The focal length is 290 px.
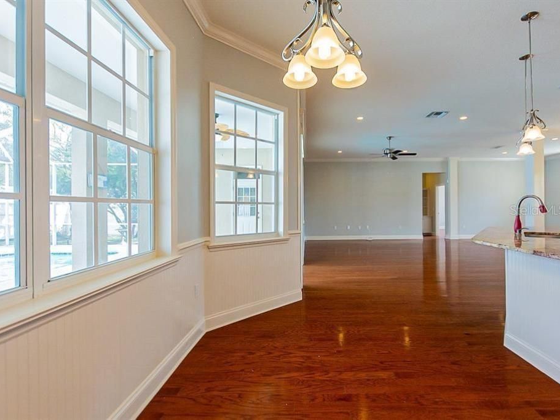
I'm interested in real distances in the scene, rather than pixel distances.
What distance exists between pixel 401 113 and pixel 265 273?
395 centimetres

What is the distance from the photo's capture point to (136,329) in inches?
65.7

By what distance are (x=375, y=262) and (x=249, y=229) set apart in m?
4.00

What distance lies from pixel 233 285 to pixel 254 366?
920 millimetres

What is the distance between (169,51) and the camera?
205 cm

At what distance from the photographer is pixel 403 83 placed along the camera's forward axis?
12.9ft

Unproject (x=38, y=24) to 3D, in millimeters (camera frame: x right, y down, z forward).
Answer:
(-945, -724, 1130)

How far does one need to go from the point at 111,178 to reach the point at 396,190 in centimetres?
1006

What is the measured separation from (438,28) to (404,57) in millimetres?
548

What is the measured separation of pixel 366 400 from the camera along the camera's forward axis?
180 cm

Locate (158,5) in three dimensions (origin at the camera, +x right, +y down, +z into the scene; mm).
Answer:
(-794, -1341, 1899)

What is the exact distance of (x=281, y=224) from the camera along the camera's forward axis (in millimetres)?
3381

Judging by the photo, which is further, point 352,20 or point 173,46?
point 352,20

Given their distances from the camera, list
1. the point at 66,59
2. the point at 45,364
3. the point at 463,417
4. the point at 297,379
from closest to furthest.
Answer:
the point at 45,364 < the point at 66,59 < the point at 463,417 < the point at 297,379

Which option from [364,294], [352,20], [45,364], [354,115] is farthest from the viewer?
[354,115]

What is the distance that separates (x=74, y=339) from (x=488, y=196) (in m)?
12.3

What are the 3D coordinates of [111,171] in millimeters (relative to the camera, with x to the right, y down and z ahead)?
(-946, -214, 1625)

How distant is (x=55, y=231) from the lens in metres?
1.27

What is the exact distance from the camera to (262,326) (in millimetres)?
2855

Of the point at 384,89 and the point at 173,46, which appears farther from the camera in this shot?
the point at 384,89

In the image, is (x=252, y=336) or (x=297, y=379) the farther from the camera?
(x=252, y=336)

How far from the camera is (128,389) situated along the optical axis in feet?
5.28

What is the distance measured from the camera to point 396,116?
544 cm
